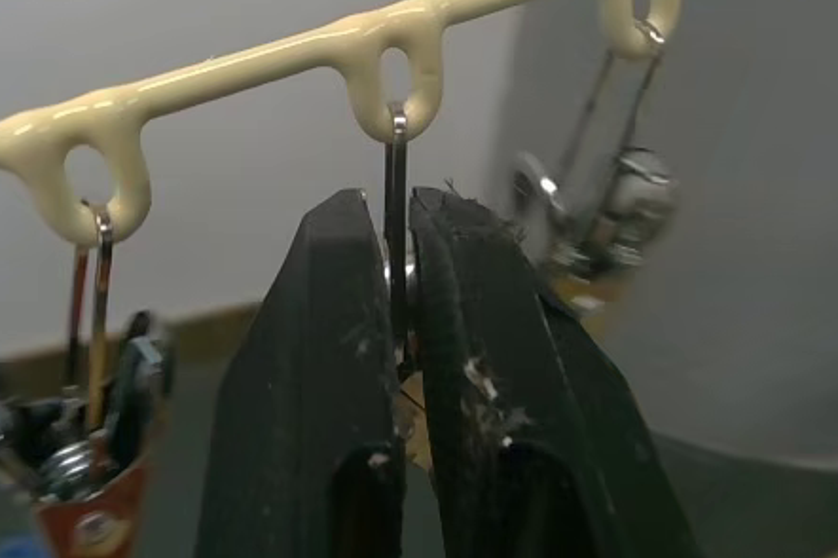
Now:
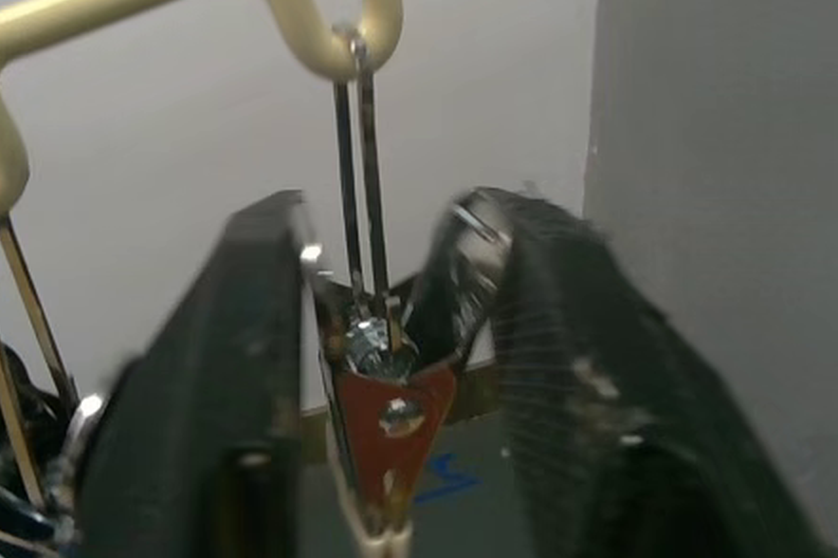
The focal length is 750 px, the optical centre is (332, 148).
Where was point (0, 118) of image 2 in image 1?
moved
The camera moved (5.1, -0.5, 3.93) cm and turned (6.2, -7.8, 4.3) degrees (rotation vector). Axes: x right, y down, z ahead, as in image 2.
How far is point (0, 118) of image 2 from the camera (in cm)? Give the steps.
In image 1: it moved, so can't triangulate
Depth ≈ 10.3 cm
